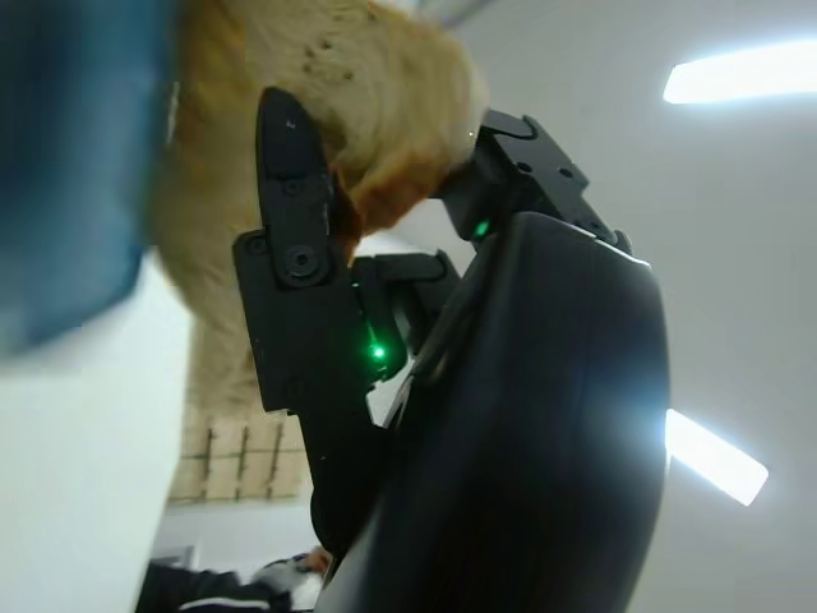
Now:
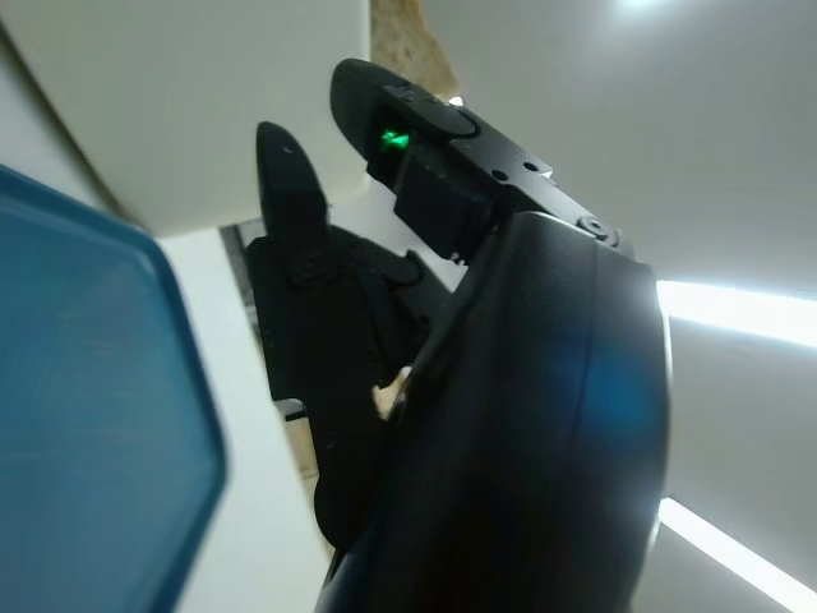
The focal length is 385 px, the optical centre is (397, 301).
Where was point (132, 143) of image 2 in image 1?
out of view
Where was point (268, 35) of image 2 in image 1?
out of view
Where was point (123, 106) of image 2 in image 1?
out of view
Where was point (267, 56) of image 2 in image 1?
out of view
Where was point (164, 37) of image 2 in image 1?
out of view
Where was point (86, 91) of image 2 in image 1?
out of view
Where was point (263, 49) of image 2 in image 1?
out of view
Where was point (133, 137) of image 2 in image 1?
out of view
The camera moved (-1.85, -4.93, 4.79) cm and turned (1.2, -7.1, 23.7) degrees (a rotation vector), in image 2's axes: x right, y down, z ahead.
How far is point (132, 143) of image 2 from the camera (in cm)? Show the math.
In image 1: out of view, so can't triangulate
Estimated depth ≈ 19.6 cm
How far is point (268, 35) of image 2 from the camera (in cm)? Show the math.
In image 1: out of view, so can't triangulate
Estimated depth ≈ 17.9 cm
